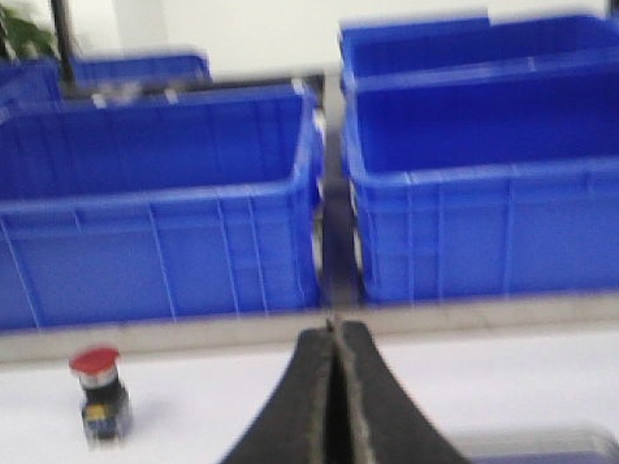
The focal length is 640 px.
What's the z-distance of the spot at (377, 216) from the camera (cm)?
58.3 centimeters
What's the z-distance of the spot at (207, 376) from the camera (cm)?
61.3 centimeters
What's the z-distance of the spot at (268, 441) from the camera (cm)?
7.9 centimeters
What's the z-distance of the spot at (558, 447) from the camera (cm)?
47.8 centimeters
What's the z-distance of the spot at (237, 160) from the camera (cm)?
87.5 centimeters
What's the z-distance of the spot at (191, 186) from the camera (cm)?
89.4 centimeters
